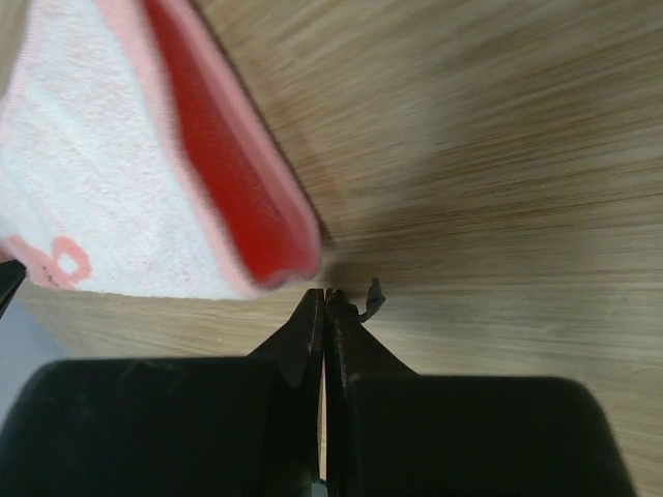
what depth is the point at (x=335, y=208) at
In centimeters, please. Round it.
It's 12 cm away.
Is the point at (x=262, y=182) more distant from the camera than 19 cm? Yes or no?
no
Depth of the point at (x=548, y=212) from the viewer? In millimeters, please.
Close to 88 mm.
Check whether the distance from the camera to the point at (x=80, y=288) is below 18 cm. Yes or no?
no
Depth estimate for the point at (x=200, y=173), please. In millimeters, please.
Depth: 113 mm.
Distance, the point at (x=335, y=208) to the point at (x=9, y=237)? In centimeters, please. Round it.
Best guess: 38 cm.
